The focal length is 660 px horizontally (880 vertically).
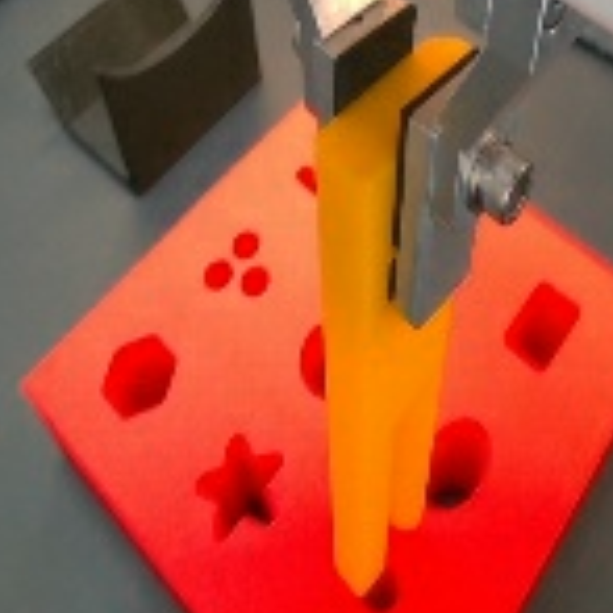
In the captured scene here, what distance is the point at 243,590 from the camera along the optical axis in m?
0.27

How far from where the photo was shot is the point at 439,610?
0.25 meters

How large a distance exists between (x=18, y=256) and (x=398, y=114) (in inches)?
14.46

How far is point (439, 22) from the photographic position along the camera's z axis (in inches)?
20.26

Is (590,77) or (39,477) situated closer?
(39,477)

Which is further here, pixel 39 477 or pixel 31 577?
pixel 39 477

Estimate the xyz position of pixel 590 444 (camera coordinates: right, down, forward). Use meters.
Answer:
(0.127, 0.046, 0.281)

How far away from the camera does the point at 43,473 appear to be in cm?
35.8

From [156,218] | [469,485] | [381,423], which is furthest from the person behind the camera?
[156,218]

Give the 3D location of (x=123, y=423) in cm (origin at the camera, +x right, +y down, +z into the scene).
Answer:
(-8.5, 4.1, 30.9)

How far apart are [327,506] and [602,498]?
0.15 meters

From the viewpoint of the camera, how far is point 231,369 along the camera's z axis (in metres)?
0.32

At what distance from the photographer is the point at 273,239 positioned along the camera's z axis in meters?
0.35

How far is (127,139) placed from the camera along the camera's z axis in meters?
0.43

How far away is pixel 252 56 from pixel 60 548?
0.28 metres

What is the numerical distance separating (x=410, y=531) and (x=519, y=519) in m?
0.05

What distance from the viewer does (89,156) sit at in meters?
0.48

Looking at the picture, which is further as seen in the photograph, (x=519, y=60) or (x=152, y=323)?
(x=152, y=323)

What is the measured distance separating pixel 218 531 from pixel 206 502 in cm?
1.1

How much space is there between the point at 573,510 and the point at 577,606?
51mm

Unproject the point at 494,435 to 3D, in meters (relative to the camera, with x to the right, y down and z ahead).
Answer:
(0.085, 0.044, 0.288)

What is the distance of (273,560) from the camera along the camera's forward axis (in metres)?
0.27

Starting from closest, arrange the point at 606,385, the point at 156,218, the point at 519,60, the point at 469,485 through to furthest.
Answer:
the point at 519,60 → the point at 606,385 → the point at 469,485 → the point at 156,218
